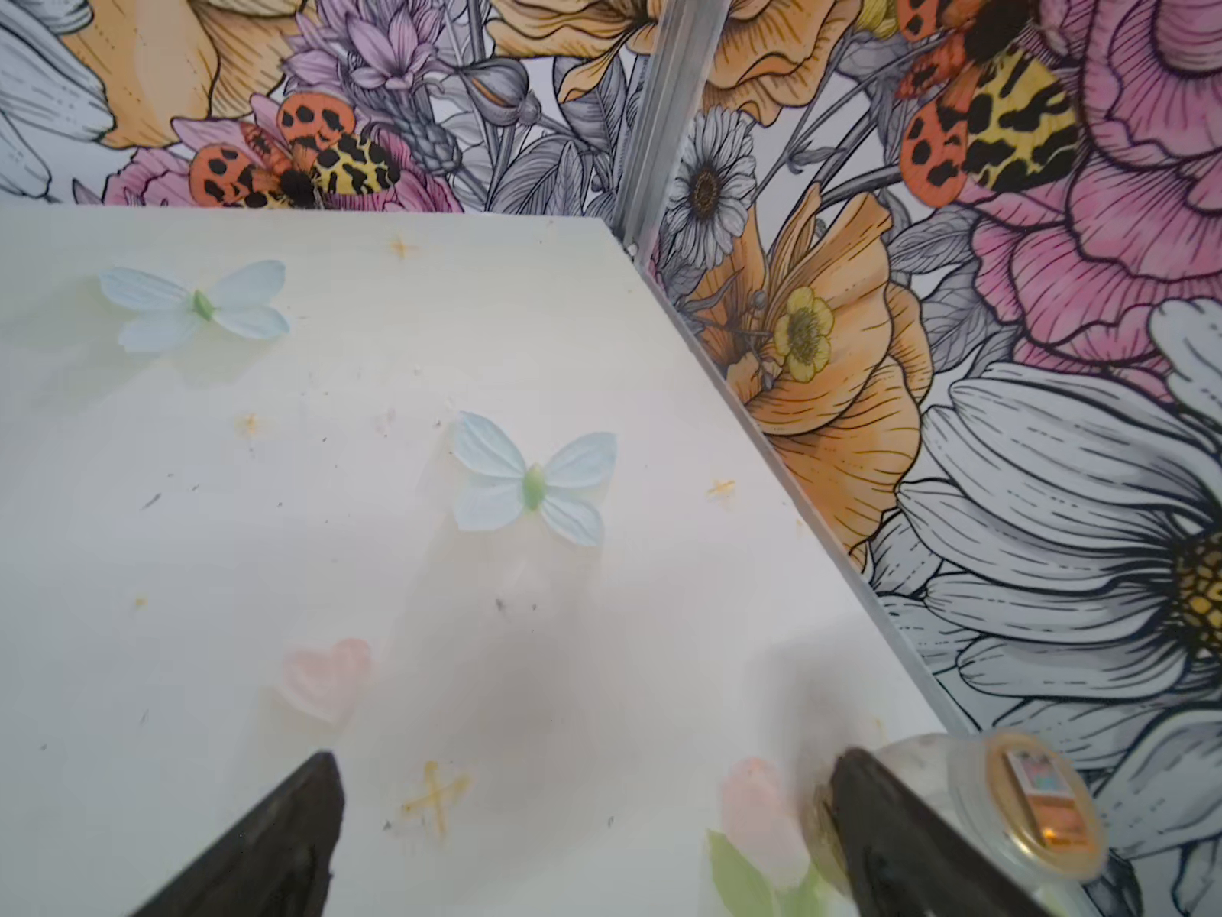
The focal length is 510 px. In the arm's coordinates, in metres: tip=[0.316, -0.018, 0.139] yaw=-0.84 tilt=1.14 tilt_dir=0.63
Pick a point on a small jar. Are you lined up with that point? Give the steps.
Small jar: pixel (1033, 809)
Where the gripper would land if it went straight down: (516, 844)
Offset right in the image ≈ 0.149 m
Offset up in the image ≈ 0.005 m
Image right, in the arm's axes = (cos(yaw), sin(yaw)) = (cos(-0.84), sin(-0.84)) = (0.667, -0.745)
Image up, in the arm's axes = (-sin(yaw), cos(yaw)) = (0.745, 0.667)
Move = offset right × image right + offset up × image up = 0.149 × (0.667, -0.745) + 0.005 × (0.745, 0.667) = (0.103, -0.108) m
New position = tip + move = (0.316, -0.018) + (0.103, -0.108) = (0.419, -0.126) m
Distance to move = √(0.103² + (-0.108)²) = 0.149 m
Lined up (within 0.02 m)? 0.149 ≥ 0.02, so no
